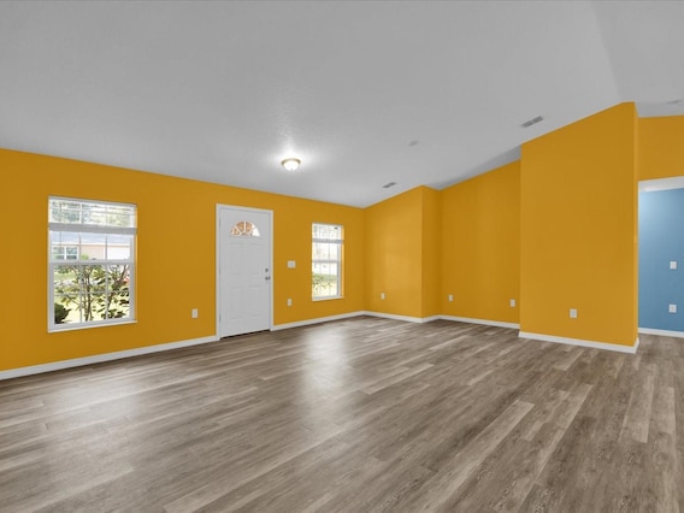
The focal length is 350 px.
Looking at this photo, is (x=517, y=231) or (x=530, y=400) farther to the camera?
(x=517, y=231)

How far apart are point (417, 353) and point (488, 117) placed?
3128mm

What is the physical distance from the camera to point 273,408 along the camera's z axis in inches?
112

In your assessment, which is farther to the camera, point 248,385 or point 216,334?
point 216,334

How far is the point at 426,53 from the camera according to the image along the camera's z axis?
3.03 meters

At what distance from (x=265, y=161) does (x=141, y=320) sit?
2661mm

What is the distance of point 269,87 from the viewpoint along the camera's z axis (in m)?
3.19

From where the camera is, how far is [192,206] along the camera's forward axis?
16.6ft

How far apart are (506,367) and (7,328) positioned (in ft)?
17.5

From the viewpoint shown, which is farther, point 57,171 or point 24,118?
point 57,171

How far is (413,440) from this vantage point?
234 centimetres

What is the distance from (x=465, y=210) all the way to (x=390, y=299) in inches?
92.1

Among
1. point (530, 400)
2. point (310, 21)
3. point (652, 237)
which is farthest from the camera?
point (652, 237)

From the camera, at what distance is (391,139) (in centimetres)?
461

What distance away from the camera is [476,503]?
5.66ft

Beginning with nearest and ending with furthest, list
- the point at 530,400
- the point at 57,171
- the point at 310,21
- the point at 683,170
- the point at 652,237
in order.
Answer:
the point at 310,21
the point at 530,400
the point at 57,171
the point at 683,170
the point at 652,237

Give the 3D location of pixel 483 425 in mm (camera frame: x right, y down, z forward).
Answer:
(1033, 1234, 2547)

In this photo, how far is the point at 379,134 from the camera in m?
4.43

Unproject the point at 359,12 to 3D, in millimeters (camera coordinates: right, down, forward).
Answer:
(127, -1750, 2511)

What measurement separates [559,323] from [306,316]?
4.16 meters

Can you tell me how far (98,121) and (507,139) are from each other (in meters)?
5.15

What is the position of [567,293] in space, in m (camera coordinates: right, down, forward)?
(3.25, 0.53, 5.02)

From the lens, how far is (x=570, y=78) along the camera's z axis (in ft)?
12.4
